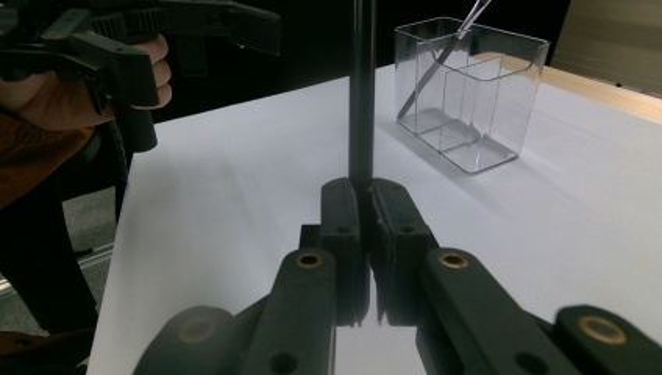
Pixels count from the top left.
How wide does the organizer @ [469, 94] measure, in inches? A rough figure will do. 5 inches
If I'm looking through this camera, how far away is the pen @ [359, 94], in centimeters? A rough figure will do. 8 centimeters
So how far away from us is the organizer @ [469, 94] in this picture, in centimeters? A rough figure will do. 26 centimeters
